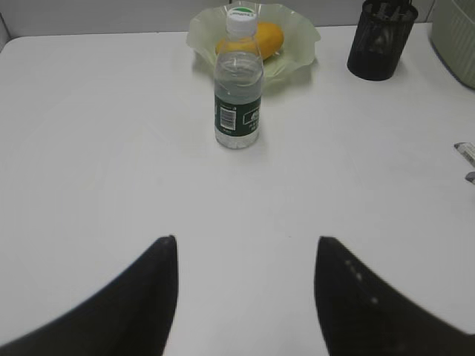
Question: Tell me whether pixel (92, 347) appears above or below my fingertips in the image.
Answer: below

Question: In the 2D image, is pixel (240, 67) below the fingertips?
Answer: no

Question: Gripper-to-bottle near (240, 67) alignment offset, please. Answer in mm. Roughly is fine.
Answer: 2 mm left, 34 mm up

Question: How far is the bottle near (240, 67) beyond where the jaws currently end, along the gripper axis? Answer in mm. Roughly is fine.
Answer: 302 mm

